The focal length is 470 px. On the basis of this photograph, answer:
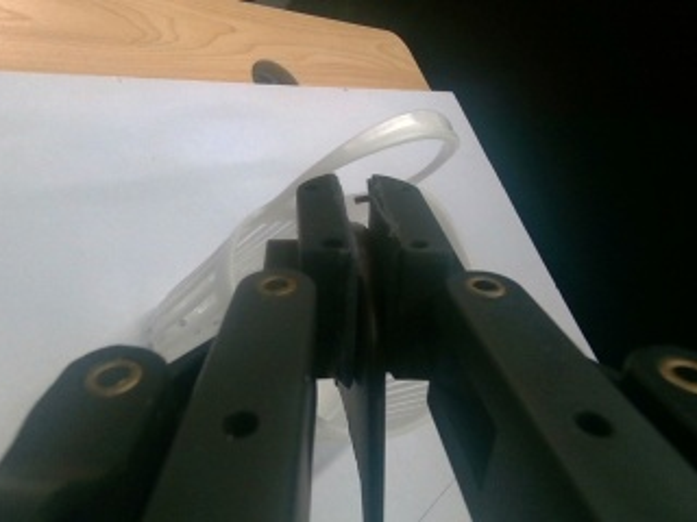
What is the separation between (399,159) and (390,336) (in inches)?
13.82

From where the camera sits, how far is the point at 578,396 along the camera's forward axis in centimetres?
5.9

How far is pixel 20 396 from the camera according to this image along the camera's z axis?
0.17 metres

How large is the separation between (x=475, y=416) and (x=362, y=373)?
0.03m

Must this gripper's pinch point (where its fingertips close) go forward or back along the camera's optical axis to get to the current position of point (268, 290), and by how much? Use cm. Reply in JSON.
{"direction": "back", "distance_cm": 2.5}

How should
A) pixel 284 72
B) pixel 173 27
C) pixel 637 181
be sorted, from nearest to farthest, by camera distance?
1. pixel 173 27
2. pixel 284 72
3. pixel 637 181

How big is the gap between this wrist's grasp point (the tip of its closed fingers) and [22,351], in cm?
14.9

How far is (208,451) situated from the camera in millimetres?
50

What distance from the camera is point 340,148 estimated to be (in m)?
0.15

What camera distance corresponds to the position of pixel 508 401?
0.199ft

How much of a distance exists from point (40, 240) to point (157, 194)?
6.4 cm

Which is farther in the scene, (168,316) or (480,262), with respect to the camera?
(480,262)

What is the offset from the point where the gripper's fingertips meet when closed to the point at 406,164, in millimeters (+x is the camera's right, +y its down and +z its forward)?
(53, -83, 321)

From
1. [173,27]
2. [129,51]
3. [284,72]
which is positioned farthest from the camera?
[284,72]

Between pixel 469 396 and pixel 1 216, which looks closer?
pixel 469 396

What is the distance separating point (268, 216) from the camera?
16.0 centimetres

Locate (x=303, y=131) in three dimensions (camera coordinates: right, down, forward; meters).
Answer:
(-0.033, -0.095, 0.346)

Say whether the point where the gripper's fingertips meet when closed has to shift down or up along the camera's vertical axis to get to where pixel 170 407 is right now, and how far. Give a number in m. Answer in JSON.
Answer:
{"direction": "down", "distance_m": 0.024}

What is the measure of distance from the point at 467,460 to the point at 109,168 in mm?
224

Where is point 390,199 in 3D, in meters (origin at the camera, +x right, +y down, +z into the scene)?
(0.009, -0.014, 0.108)

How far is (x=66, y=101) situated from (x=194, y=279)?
0.442 feet

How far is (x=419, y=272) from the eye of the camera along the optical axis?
0.285 ft

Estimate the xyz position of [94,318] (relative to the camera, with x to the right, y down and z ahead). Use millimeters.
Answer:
(-111, 25, 200)

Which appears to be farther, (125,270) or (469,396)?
(125,270)

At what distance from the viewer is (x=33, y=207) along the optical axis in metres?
0.20

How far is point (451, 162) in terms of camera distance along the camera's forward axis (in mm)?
485
